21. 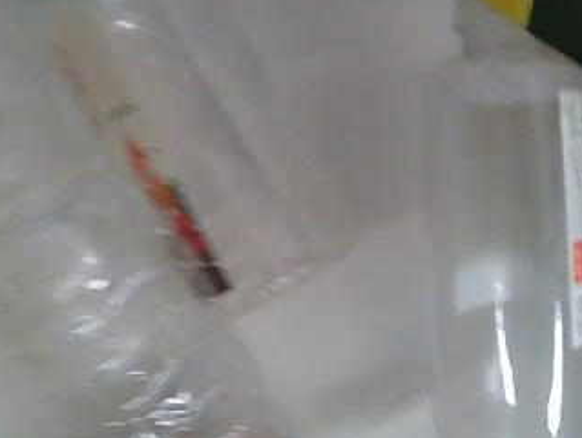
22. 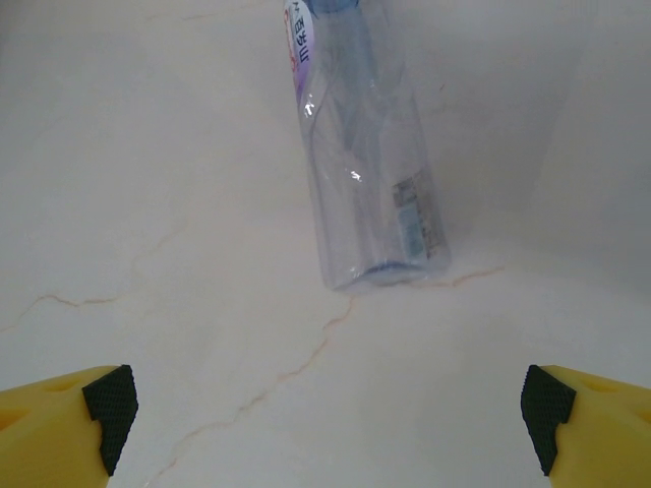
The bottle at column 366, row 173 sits 208 millimeters from the camera.
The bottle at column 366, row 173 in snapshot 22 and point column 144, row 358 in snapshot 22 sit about 171 millimeters from each other.
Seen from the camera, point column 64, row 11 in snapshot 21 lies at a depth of 257 millimeters.
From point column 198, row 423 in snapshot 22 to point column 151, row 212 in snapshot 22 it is 135 millimeters.
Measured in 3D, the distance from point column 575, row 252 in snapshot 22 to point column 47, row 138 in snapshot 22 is 374 millimeters.
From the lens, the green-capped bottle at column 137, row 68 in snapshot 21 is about 243 millimeters away.
